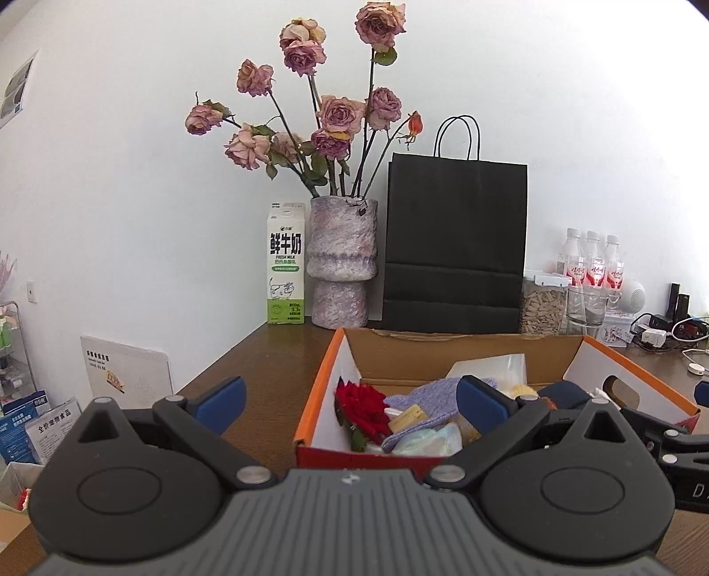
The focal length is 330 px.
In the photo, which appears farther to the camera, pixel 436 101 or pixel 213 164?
pixel 213 164

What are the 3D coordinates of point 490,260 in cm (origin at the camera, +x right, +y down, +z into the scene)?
(24.6, -6.4, 55.0)

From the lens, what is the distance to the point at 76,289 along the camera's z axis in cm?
82.8

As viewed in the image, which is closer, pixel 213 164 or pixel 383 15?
pixel 383 15

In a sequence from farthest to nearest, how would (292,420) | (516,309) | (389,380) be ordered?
(516,309), (389,380), (292,420)

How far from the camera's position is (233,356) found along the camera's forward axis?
1.535ft

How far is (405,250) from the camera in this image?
0.571 metres

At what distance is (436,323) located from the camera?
582 mm

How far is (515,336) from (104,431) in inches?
15.97

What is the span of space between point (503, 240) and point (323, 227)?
1.052 feet

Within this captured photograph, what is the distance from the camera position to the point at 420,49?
0.582 metres

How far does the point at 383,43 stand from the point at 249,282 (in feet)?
1.861

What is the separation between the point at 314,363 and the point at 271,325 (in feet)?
0.630

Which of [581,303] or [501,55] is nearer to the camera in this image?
[581,303]

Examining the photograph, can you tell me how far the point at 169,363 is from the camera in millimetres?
818

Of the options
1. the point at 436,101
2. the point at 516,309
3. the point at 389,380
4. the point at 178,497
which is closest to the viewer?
the point at 178,497

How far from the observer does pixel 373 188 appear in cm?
65.1

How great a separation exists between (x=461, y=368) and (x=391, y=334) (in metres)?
0.090

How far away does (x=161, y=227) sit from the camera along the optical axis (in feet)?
2.437

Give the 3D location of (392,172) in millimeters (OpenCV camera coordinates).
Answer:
(73, -220, 557)

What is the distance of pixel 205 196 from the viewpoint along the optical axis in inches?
28.07

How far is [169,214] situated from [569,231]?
942 millimetres

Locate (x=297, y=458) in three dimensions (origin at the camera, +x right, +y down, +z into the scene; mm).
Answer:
(-30, 90, 167)
